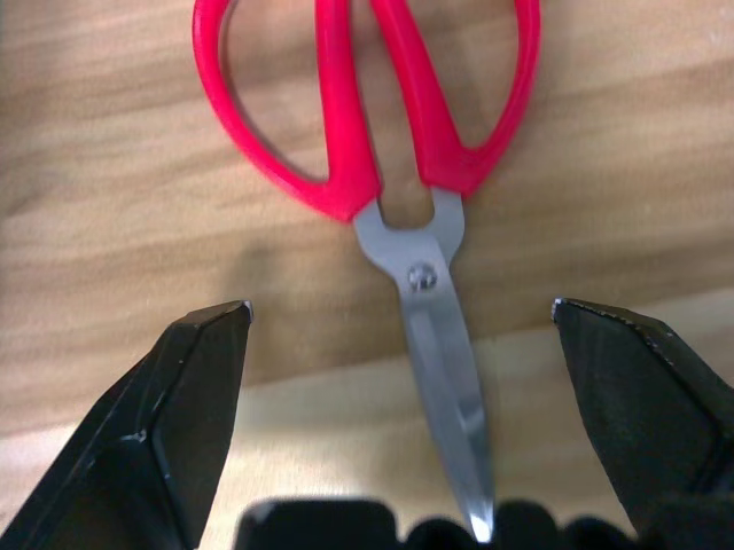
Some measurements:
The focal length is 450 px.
Question: What's farther from the viewpoint: the point at 469,423 or the point at 687,465? Use a full sentence.
Answer: Ranking the point at 469,423 and the point at 687,465 by depth, the farther comes out as the point at 469,423.

Question: Depth of the point at 201,295 from the viewer, in centimeters? Use a full sentence.
Answer: The z-distance from the camera to the point at 201,295 is 12 cm.

Question: Distance of the point at 570,371 from the lens, in centimeters? Use a full sentence.
Answer: The camera depth at the point at 570,371 is 9 cm.

Question: What is the depth value of the point at 357,111, in centimeters? Use a full sentence.
Answer: The point at 357,111 has a depth from the camera of 12 cm.

Question: Depth of the point at 671,62 from the viewer, in centimeters? Use a full sentence.
Answer: Seen from the camera, the point at 671,62 lies at a depth of 12 cm.

Question: So is the point at 104,270 further from the camera than 6.7 cm, would you say? Return a boolean.
Answer: true

Question: In the actual world, the point at 671,62 is how far from the point at 570,371, in centimeters? Use a full sentence.
Answer: The direct distance between the point at 671,62 and the point at 570,371 works out to 9 cm.

